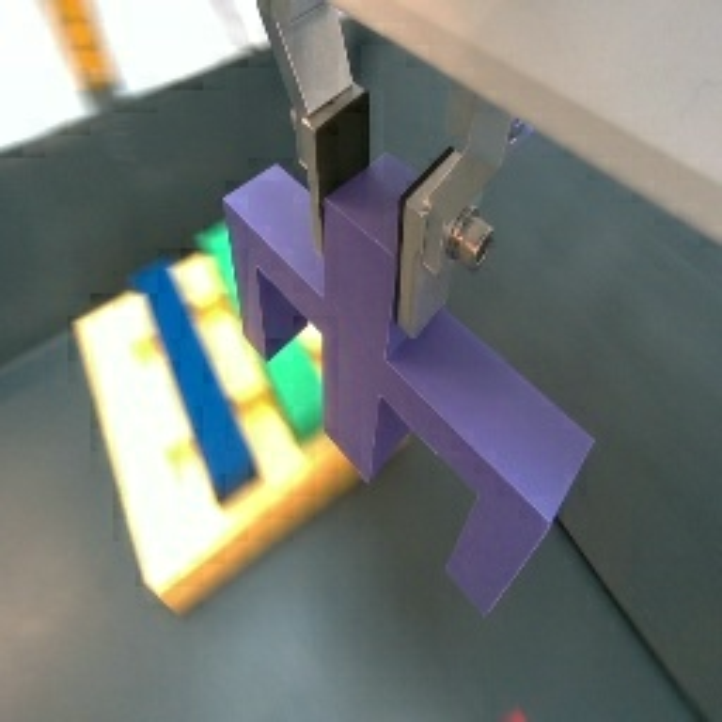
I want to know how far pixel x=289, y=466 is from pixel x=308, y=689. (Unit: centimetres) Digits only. 12.8
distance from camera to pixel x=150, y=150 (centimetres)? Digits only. 47.3
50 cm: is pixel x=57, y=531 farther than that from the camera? nope
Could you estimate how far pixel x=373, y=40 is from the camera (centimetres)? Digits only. 53.3
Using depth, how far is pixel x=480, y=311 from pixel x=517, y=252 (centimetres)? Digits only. 5.4
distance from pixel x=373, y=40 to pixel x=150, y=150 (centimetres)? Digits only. 27.9
